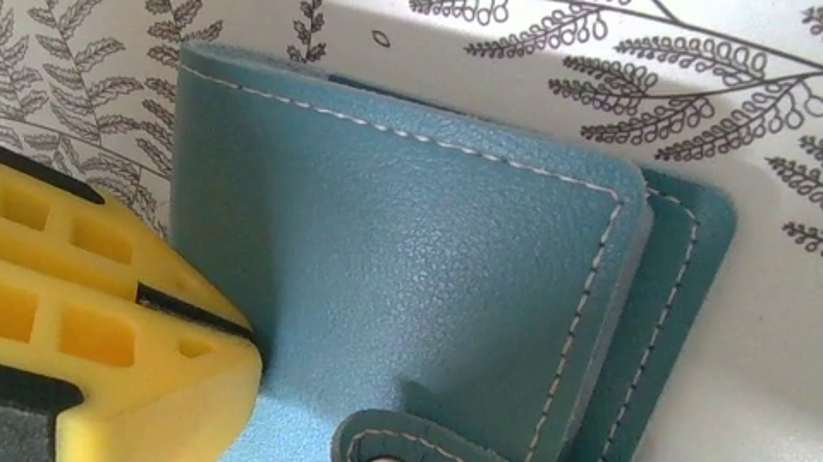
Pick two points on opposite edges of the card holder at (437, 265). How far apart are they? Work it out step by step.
Actual span ≈ 6.8 cm
Edge pixels: (225, 295), (696, 311)
Span in pixels = sqrt((696 - 225)^2 + (311 - 295)^2) = 471 px
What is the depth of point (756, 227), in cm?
7.9
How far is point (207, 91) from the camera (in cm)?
9.9
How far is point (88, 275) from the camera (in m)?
0.095
